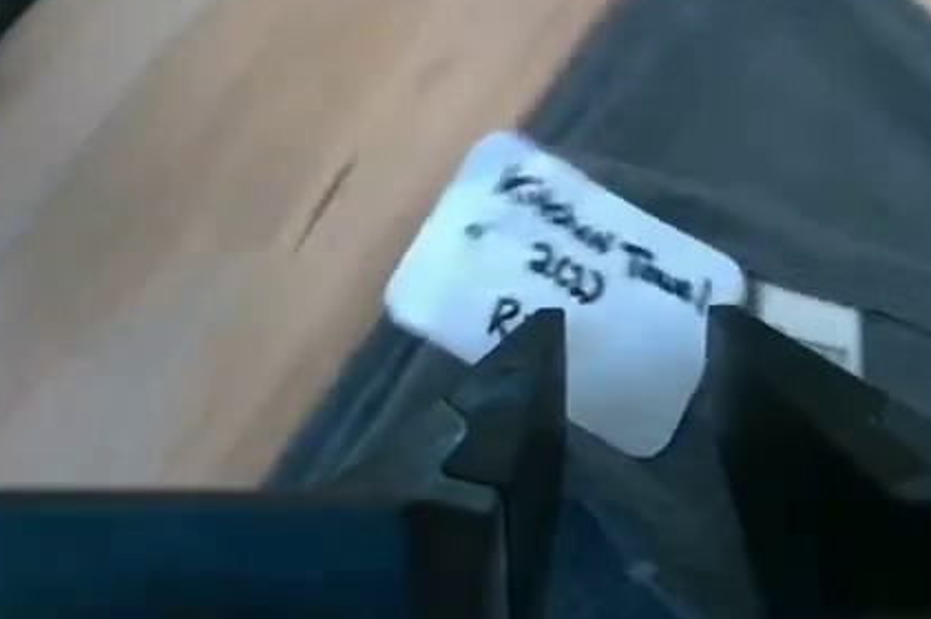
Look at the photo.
[INFO] range to the label at [615, 348] from gripper tips: 3 centimetres.
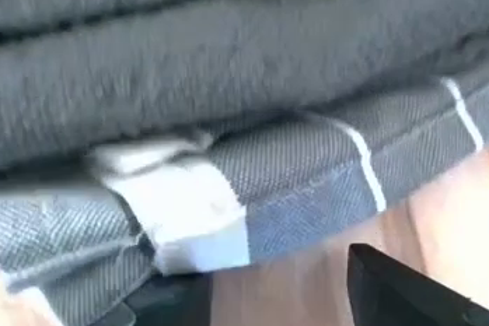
[INFO] range to the white tag at [192, 223] from gripper tips: 3 centimetres.
